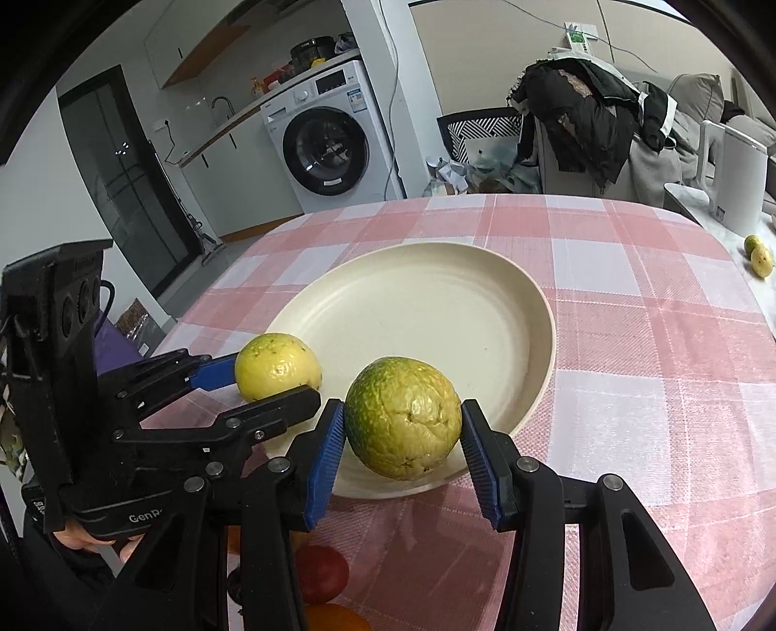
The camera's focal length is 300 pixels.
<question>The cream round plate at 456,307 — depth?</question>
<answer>Roughly 206 mm.</answer>
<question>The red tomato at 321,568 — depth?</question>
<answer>Roughly 95 mm.</answer>
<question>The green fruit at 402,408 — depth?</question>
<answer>Roughly 94 mm.</answer>
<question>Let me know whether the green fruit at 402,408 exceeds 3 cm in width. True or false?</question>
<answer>true</answer>
